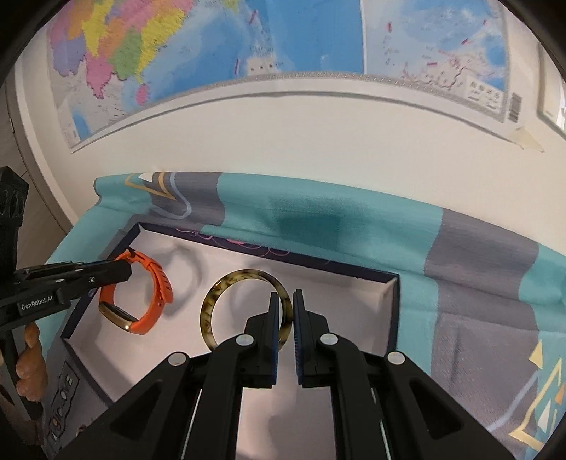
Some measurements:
> Find out if the spot at (172, 408) is farther than 30mm from the camera
yes
> Check whether the camera can see a shallow tray.
yes
> Give me the range from the camera to the spot at (274, 322). Give it in mm. No need to be exact. Reply in plain English.
Around 91mm.
